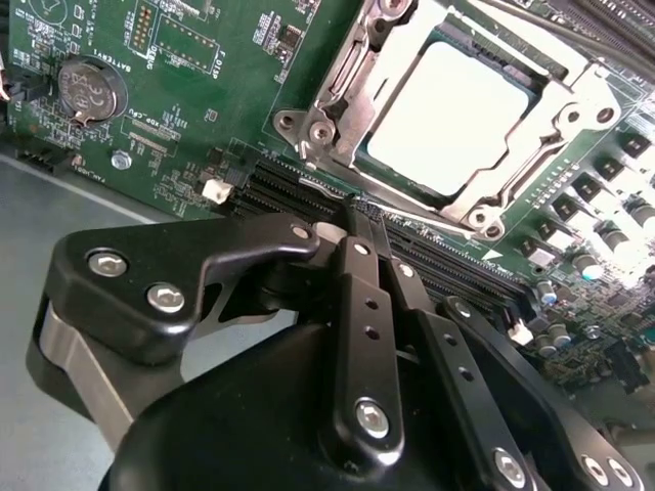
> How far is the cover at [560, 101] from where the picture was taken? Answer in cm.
Maybe 12.9 centimetres.
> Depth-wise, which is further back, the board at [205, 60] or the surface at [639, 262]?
The surface at [639, 262] is deeper.
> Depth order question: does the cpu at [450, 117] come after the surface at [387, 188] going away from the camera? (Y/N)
N.
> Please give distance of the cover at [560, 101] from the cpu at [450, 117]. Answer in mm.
That's roughly 35 millimetres.
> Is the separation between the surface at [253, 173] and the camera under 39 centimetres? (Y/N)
Y.
